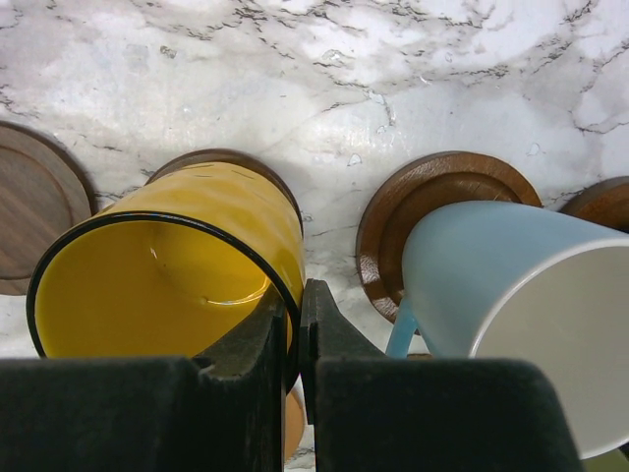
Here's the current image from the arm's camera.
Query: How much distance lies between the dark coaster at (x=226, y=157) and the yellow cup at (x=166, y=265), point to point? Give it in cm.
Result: I get 6.1 cm.
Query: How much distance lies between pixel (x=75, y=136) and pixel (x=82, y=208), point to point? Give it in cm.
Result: I get 3.6 cm.
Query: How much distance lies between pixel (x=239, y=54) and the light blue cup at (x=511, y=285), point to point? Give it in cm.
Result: I get 16.0 cm.
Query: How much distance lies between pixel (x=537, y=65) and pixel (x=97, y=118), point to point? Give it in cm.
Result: I get 22.9 cm.
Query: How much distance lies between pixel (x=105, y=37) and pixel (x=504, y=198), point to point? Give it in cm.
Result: I get 21.8 cm.
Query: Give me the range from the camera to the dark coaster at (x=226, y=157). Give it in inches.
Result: Depth: 7.7 in.
